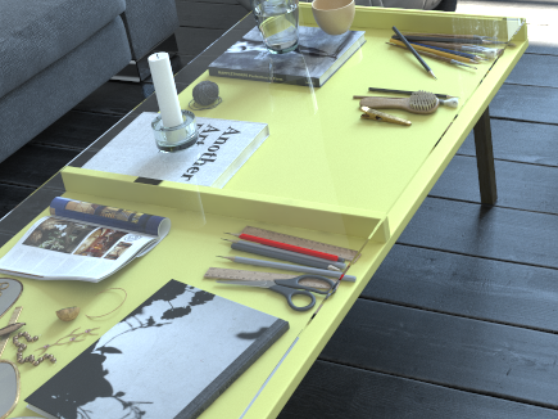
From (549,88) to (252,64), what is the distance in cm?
951

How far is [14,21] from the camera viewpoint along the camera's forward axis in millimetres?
2678

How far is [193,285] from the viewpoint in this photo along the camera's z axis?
1160 centimetres

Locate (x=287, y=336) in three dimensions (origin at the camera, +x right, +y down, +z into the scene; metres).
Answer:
(0.10, 1.18, 11.14)

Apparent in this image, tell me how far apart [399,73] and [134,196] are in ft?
9.95

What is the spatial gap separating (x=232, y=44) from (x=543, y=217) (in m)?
10.8

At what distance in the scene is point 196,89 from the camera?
12206 millimetres

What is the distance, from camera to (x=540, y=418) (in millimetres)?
1851

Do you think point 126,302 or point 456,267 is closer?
point 456,267

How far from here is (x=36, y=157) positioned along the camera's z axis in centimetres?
289

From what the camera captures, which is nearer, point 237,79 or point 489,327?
point 489,327

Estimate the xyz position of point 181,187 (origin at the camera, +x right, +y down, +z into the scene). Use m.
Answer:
(-0.55, -0.14, 6.64)

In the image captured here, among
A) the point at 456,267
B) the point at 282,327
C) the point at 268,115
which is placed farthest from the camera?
the point at 268,115

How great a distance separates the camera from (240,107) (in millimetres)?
12047

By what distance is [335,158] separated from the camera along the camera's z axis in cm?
1151

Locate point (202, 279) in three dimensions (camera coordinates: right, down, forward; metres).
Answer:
(-0.75, 0.67, 11.60)

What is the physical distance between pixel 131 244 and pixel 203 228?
29.5 inches

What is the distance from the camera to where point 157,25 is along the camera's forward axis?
3.13 meters

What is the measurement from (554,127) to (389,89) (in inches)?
352

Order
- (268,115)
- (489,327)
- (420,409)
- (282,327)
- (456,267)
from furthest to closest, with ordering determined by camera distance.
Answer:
(268,115)
(282,327)
(456,267)
(489,327)
(420,409)

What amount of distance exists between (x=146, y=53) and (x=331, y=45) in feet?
29.0

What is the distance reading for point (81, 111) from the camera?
3.07m

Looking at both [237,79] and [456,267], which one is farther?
[237,79]
